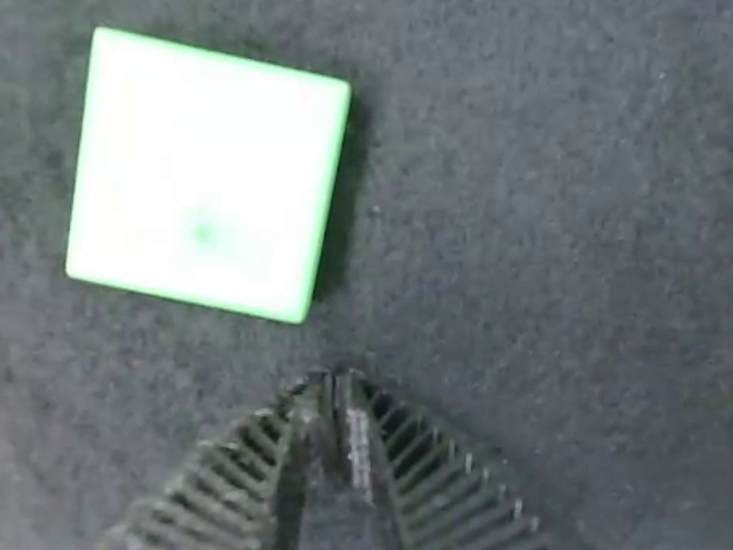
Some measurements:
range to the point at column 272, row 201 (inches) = 4.1
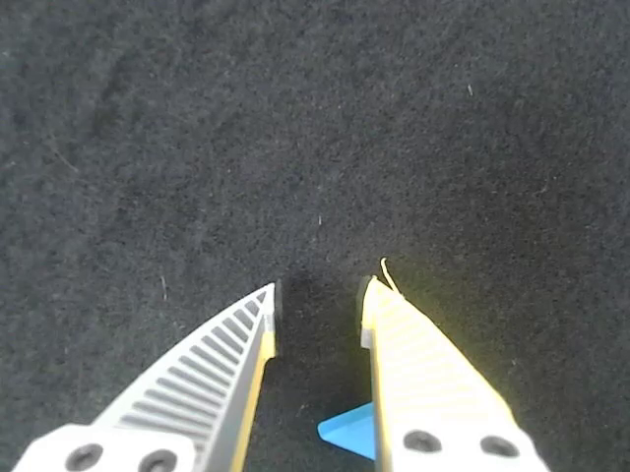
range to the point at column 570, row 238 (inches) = 5.4
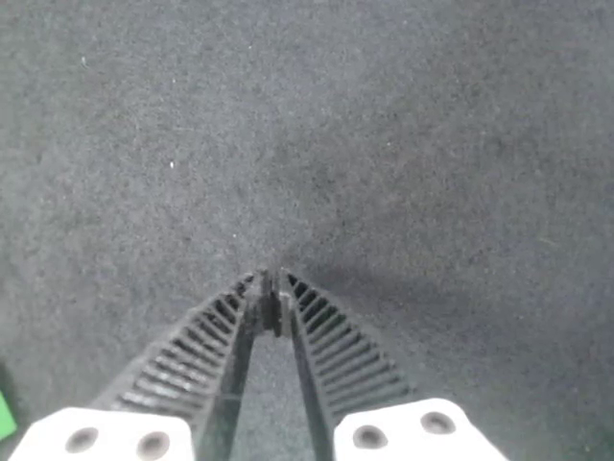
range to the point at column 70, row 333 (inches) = 5.8
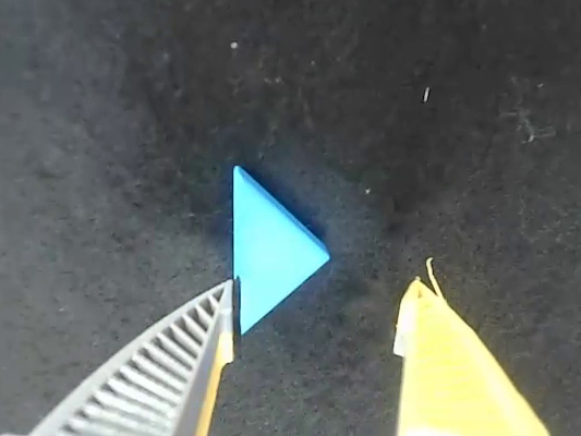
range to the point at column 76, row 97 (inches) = 4.6
